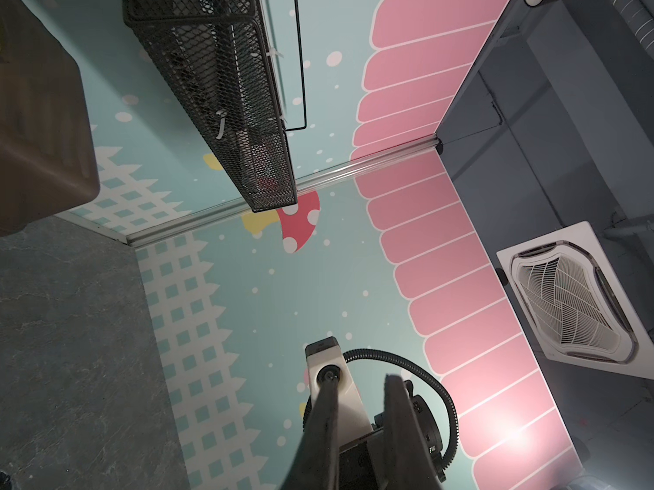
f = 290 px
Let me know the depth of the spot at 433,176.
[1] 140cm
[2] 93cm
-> [2]
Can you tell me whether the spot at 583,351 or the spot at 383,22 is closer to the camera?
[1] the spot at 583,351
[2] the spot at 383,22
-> [2]
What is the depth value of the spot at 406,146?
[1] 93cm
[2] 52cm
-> [1]
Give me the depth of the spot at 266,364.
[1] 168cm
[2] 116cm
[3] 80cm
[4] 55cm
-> [3]
